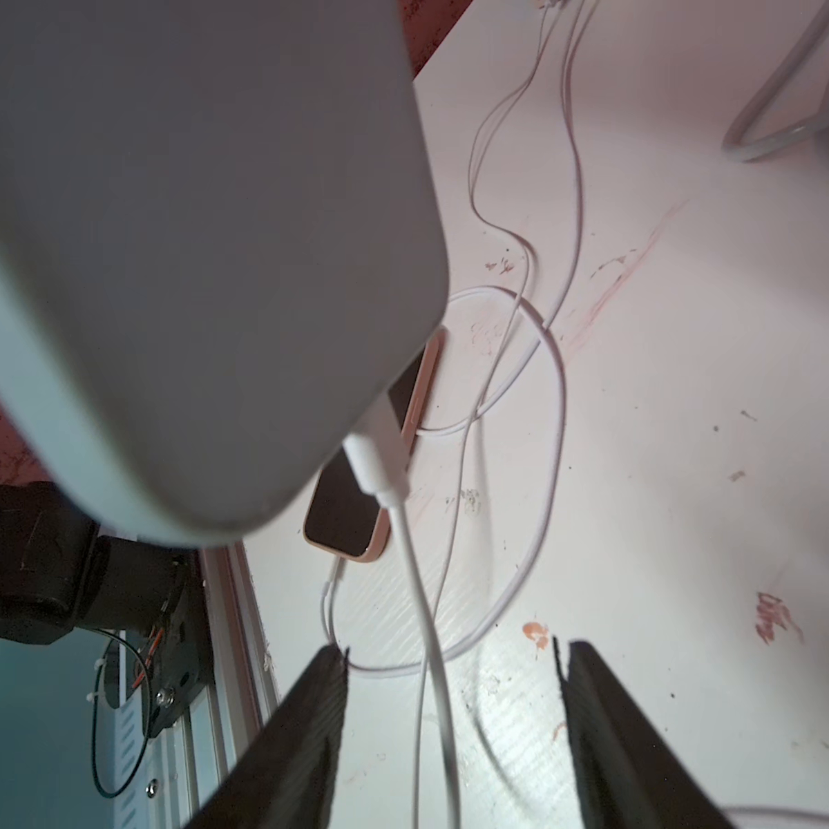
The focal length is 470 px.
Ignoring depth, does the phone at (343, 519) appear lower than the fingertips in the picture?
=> No.
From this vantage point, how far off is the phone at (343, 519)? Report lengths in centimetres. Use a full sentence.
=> The z-distance from the camera to the phone at (343, 519) is 29.8 cm.
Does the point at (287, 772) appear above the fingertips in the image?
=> No.
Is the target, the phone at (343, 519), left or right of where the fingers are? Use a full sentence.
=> Relative to the end effector, the phone at (343, 519) falls on the left.
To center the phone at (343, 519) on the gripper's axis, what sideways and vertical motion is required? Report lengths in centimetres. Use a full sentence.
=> The in-plane displacement from the gripper axis to the phone at (343, 519) amounts to 6.9 cm to the left and 10.6 cm down.
